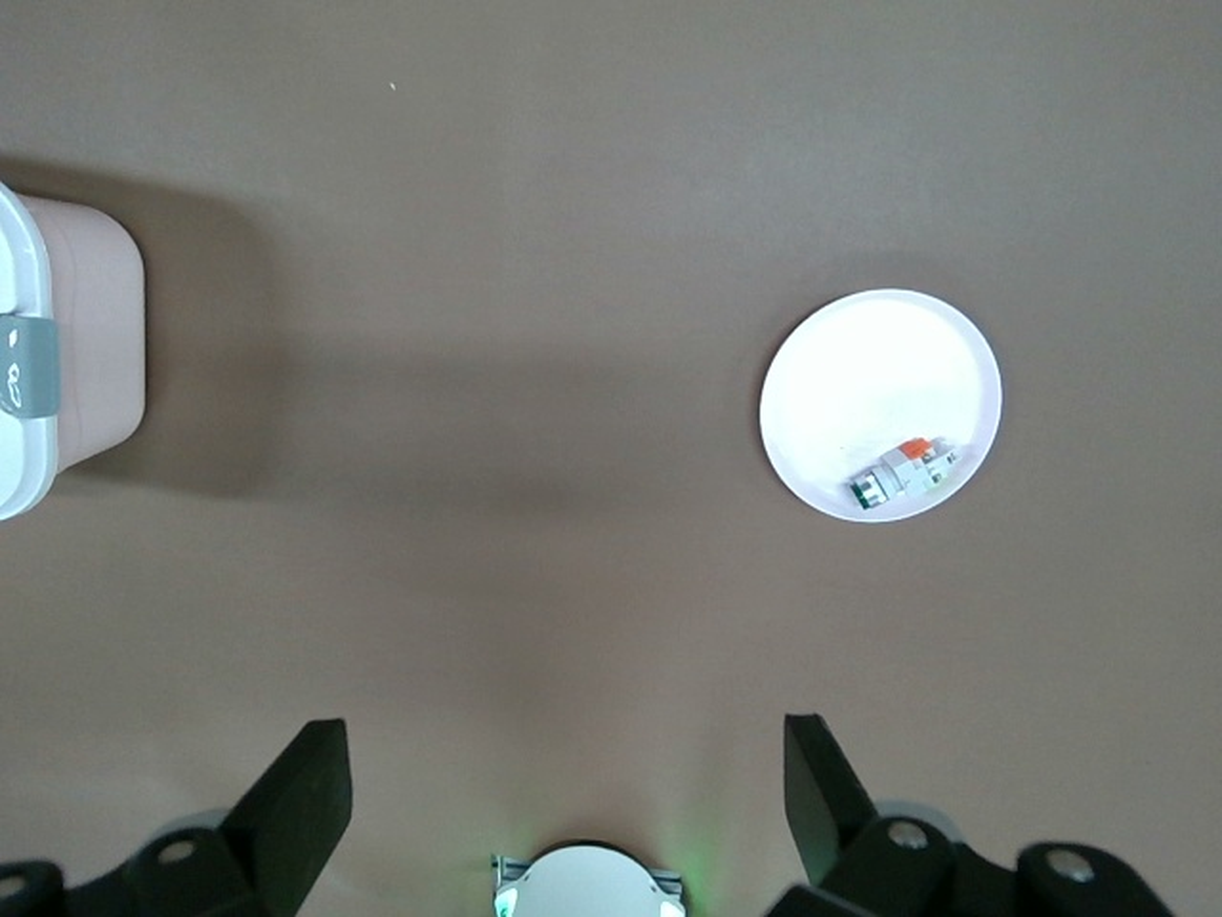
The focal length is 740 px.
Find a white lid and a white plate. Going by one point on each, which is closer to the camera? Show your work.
White lid: pixel (27, 440), depth ≈ 47.7 cm
White plate: pixel (888, 367), depth ≈ 58.0 cm
Compare the depths: 47.7 < 58.0
Answer: white lid
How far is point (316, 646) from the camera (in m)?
0.683
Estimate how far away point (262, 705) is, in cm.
70.5
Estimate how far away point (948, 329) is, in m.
0.569
